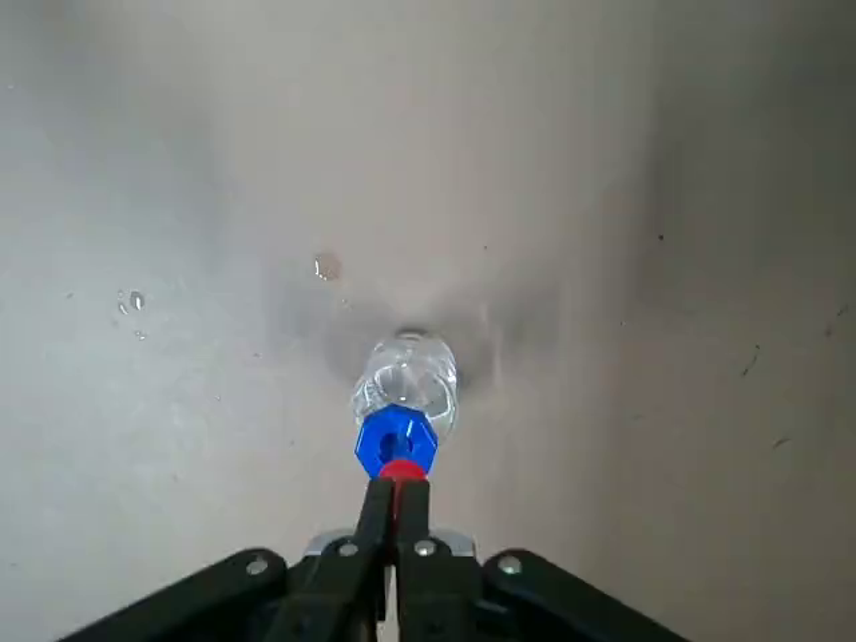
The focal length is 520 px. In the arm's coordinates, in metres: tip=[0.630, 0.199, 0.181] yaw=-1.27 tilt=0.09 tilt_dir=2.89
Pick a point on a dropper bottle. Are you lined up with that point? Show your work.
Dropper bottle: at (408, 380)
Where the gripper would land: (418, 416)
Gap right in the picture ≈ -0.008 m
Gap up in the picture ≈ 0.005 m
Picture right, in the arm's axes = (cos(yaw), sin(yaw)) = (cos(-1.27), sin(-1.27)) = (0.296, -0.955)
Picture up, in the arm's axes = (-sin(yaw), cos(yaw)) = (0.955, 0.296)
Move = gap right · picture right + gap up · picture up = -0.008 · (0.296, -0.955) + 0.005 · (0.955, 0.296) = (0.002, 0.009) m
New position = tip + move = (0.630, 0.199) + (0.002, 0.009) = (0.632, 0.208) m
Distance to move = √(0.002² + 0.009²) = 0.009 m
Lined up (within 0.02 m)? 0.009 < 0.02, so yes
